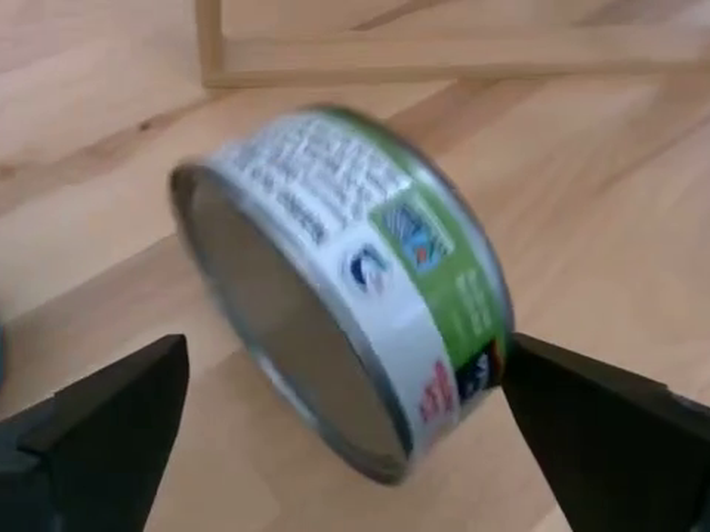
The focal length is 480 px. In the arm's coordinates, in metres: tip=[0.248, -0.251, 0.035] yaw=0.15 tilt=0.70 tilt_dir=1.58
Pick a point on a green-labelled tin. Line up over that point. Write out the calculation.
Green-labelled tin: pixel (349, 281)
Spot straight below the gripper: (343, 354)
Offset right in the image: about -0.006 m
Offset up in the image: about 0.007 m
Image right, in the arm's axes = (cos(yaw), sin(yaw)) = (cos(0.15), sin(0.15)) = (0.989, 0.149)
Image up, in the arm's axes = (-sin(yaw), cos(yaw)) = (-0.149, 0.989)
Move = offset right * image right + offset up * image up = -0.006 * (0.989, 0.149) + 0.007 * (-0.149, 0.989) = (-0.007, 0.006) m
New position = tip + move = (0.248, -0.251) + (-0.007, 0.006) = (0.241, -0.245) m
Length of the move = sqrt((-0.007)^2 + 0.006^2) = 0.009 m
Lined up to begin with (within 0.02 m)? 0.009 < 0.02, so yes
